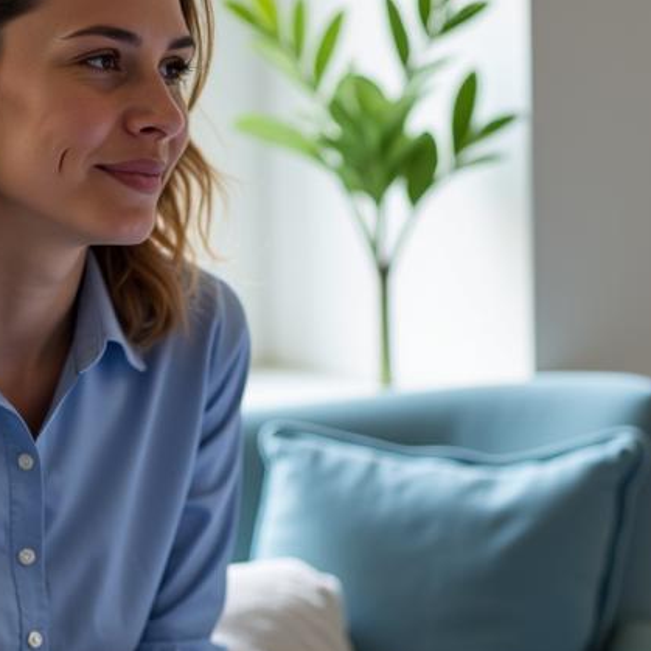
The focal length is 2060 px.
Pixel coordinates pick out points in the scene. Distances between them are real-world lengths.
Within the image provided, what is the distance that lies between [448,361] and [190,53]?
1.20m

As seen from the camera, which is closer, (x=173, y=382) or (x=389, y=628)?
(x=173, y=382)

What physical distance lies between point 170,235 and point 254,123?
899 millimetres

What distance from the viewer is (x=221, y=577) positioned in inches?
79.8

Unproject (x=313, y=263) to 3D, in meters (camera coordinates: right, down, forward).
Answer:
(-0.02, -0.10, 3.33)

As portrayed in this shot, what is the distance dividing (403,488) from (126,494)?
2.18 feet

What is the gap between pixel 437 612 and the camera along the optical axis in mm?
2454

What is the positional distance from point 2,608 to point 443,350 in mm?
1364

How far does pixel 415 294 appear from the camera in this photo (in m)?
3.13

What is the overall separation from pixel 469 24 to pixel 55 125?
1275 millimetres

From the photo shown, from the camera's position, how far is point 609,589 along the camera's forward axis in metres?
2.49

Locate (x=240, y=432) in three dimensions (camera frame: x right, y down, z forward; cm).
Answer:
(-8, 11, 208)

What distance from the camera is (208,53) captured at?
218 centimetres

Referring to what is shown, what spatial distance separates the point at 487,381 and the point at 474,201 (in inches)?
10.6

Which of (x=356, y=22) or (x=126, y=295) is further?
(x=356, y=22)

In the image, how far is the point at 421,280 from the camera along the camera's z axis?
311cm

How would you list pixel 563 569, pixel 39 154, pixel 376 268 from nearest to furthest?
1. pixel 39 154
2. pixel 563 569
3. pixel 376 268

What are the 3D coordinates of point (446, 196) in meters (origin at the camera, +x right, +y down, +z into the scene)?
(0.18, -0.19, 3.05)

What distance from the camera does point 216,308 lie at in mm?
2054

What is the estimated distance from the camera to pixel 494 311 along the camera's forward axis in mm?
2965

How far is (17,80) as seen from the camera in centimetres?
183

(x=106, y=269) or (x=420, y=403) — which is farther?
(x=420, y=403)

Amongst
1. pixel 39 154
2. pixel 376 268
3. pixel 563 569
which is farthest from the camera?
pixel 376 268
